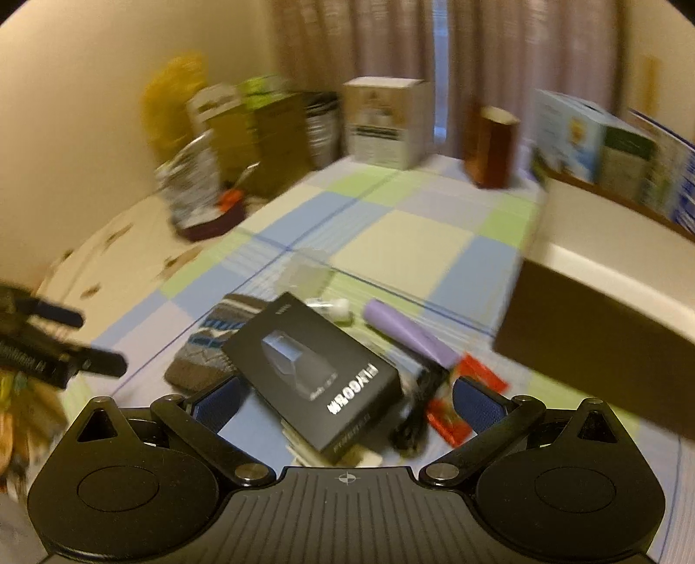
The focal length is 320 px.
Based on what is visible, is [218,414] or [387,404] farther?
[387,404]

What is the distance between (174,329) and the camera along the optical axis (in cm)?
37.2

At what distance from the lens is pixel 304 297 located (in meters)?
0.399

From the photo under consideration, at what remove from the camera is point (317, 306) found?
0.352m

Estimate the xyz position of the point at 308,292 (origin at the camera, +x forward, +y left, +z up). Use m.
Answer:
(0.405, 0.048, 0.011)

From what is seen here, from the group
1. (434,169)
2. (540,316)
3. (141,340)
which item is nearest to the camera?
(540,316)

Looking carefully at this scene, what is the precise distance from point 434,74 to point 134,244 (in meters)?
1.494

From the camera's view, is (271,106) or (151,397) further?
(271,106)

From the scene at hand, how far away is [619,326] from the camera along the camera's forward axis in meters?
0.198

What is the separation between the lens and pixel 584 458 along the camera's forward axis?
0.169 feet

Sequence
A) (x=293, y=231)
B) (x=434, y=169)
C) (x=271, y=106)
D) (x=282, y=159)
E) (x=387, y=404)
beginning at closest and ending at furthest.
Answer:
(x=387, y=404)
(x=293, y=231)
(x=434, y=169)
(x=271, y=106)
(x=282, y=159)

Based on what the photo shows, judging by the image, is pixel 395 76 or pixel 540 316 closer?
pixel 540 316

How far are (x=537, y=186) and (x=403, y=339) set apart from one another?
51.1 cm

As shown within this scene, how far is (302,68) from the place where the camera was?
5.089ft

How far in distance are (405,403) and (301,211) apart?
1.268 ft

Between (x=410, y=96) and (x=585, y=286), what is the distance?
50.8 cm

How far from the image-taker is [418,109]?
0.580m

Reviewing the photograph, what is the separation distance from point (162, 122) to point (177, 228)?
65.2 centimetres

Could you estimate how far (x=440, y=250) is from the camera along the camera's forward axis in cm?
44.0

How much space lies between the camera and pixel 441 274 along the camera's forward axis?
406 mm

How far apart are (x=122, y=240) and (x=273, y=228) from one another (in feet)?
3.560

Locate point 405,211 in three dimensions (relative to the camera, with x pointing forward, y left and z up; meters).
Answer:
(0.519, -0.098, 0.148)

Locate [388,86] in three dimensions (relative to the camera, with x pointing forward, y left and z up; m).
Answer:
(0.520, -0.081, 0.409)
